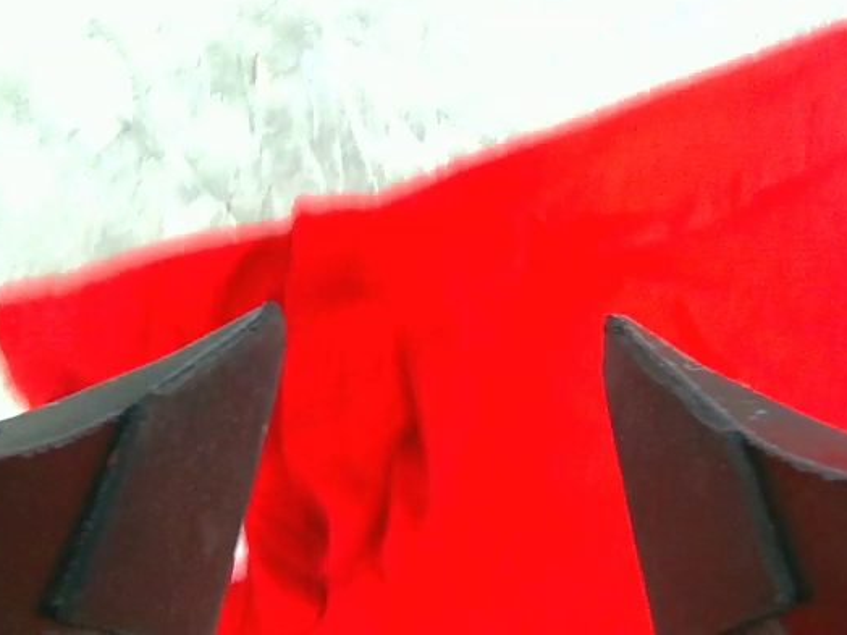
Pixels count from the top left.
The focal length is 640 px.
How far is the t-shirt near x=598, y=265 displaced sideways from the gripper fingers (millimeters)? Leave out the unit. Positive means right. 78
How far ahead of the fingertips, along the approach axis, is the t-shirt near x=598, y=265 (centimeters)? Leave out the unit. 13.7
